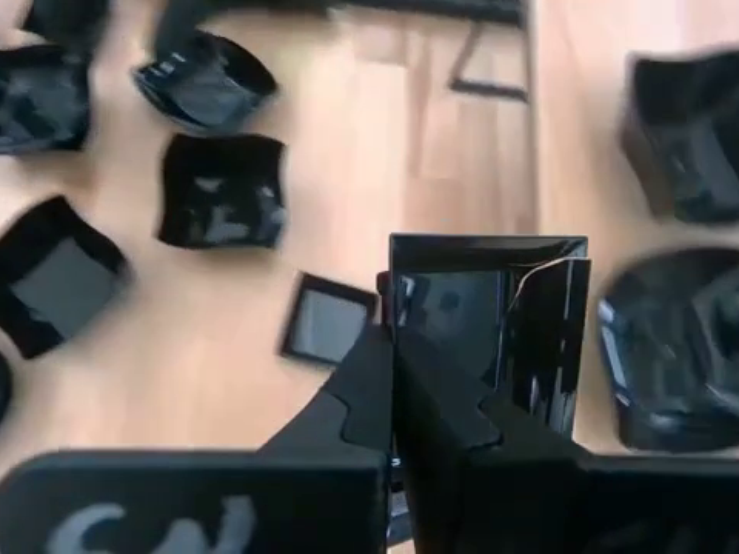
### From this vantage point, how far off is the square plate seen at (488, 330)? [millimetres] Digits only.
111

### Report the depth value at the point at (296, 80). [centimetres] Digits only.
42.2

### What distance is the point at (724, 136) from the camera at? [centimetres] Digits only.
27.4

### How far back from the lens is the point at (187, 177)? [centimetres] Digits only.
36.3

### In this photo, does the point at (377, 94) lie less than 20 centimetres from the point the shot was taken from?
no

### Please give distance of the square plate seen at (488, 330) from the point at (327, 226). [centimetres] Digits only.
29.0

